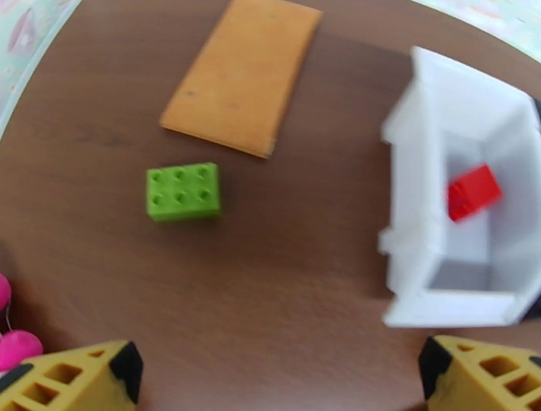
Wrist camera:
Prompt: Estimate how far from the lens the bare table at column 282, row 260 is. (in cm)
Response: approximately 22.1 centimetres

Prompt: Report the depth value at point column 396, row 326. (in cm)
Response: approximately 21.1 centimetres

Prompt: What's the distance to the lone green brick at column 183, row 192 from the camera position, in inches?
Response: approximately 8.2 inches

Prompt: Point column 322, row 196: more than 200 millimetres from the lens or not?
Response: yep

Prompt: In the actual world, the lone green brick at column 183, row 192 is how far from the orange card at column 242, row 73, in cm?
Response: approximately 10.9 centimetres

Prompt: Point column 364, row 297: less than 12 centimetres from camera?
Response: nope

